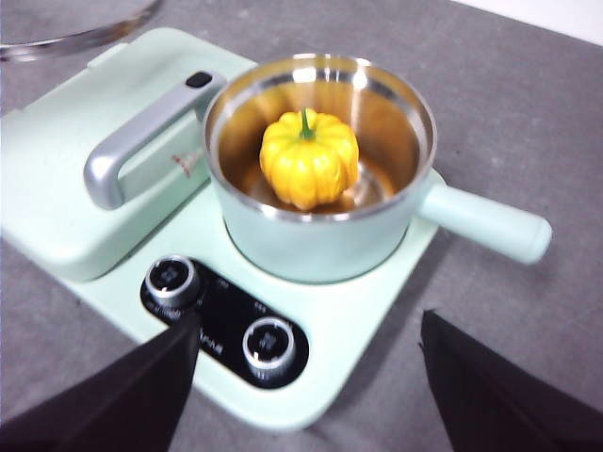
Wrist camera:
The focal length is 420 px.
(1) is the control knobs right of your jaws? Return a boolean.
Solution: false
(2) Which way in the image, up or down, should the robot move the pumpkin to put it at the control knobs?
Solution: down
